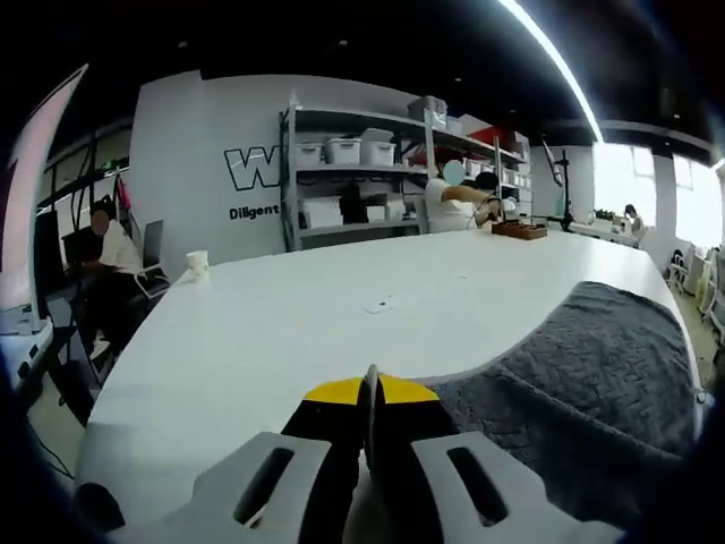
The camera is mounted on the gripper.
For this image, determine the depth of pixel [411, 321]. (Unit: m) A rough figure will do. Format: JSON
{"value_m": 0.35}
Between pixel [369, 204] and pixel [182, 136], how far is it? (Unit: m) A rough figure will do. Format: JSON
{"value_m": 2.31}
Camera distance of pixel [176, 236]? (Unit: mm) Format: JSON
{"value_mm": 1810}
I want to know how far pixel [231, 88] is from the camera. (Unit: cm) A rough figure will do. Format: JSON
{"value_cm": 171}
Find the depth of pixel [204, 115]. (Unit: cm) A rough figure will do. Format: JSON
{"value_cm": 165}
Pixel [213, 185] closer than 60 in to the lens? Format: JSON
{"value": false}
